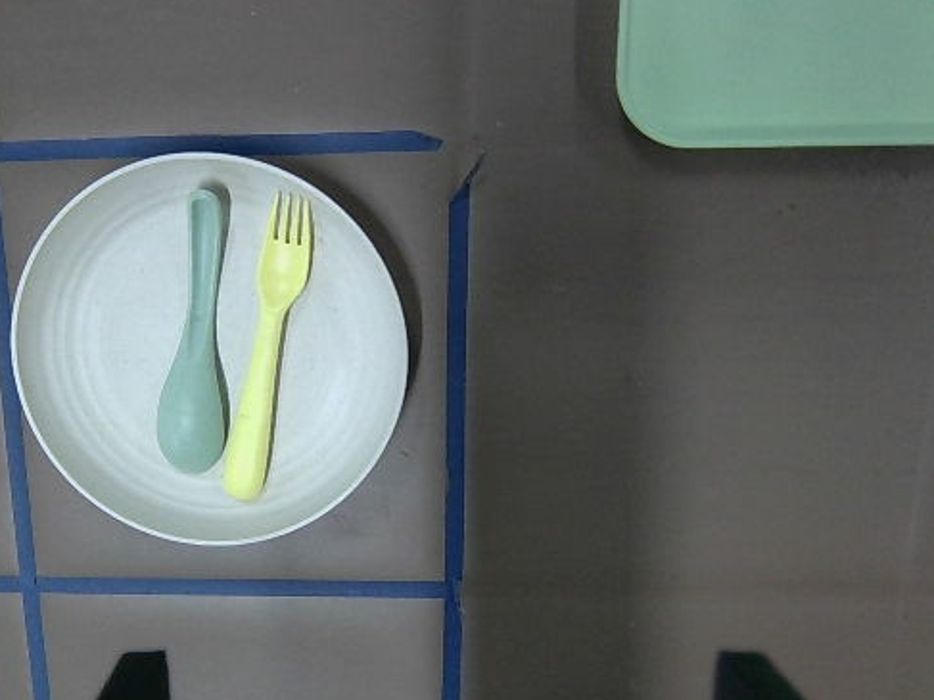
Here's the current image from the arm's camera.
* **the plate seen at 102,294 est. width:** 202mm
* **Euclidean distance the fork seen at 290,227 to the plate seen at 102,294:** 107mm
